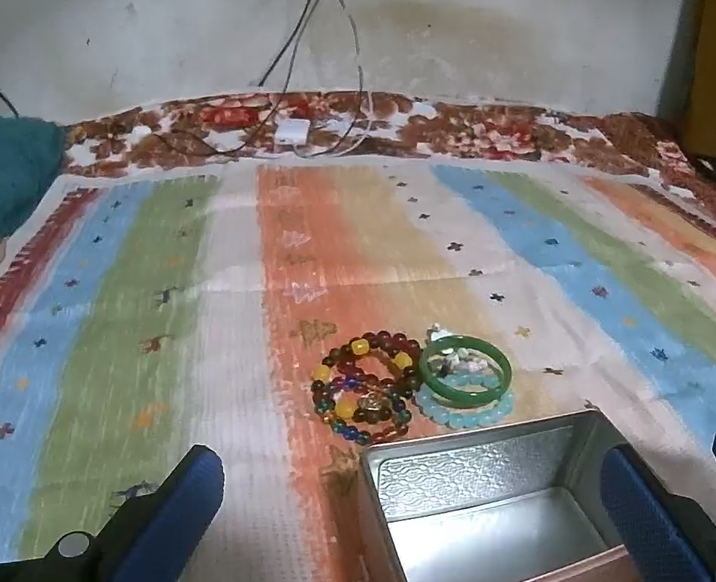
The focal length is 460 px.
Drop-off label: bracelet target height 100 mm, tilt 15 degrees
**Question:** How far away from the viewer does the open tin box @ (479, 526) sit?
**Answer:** 23.7 centimetres

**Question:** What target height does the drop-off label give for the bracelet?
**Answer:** The label gives a target height of 100 mm.

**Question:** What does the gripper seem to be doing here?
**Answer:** It seems to be putting bracelets into, or taking them out of, an open metal box.

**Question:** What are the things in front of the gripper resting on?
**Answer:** A colorful striped cloth

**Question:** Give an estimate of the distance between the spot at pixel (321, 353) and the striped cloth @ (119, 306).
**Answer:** 21.9 centimetres

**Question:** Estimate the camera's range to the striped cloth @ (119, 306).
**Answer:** 42.2 centimetres

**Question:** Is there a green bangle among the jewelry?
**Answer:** Yes, there is a green bangle lying with the beaded bracelets.

